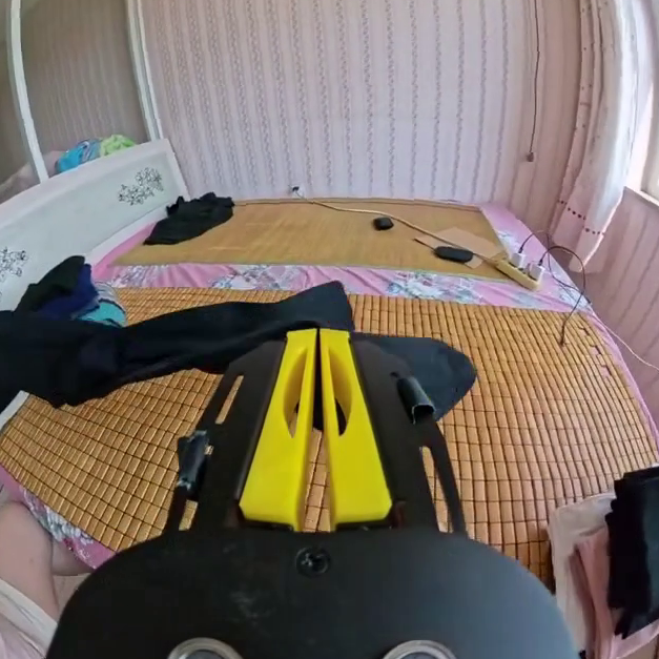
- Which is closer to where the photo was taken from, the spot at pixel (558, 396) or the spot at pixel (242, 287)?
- the spot at pixel (558, 396)
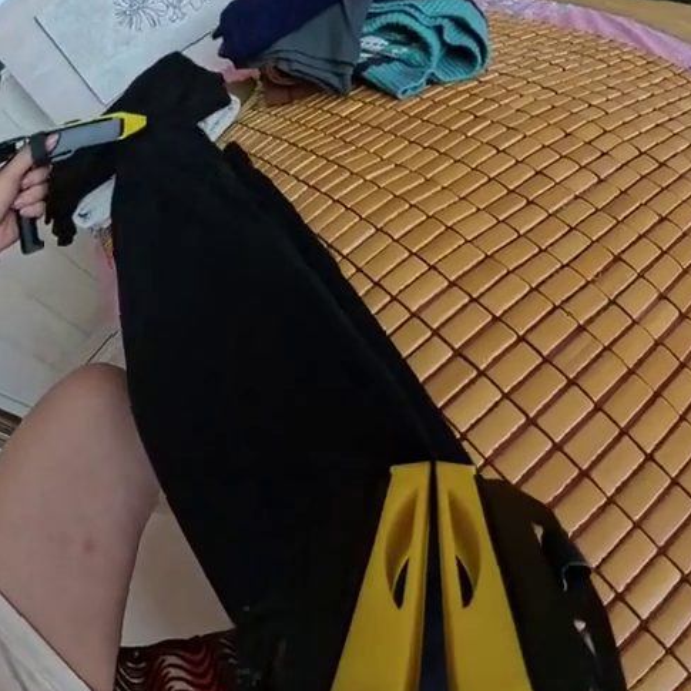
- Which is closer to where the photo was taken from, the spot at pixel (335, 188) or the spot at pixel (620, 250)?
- the spot at pixel (620, 250)
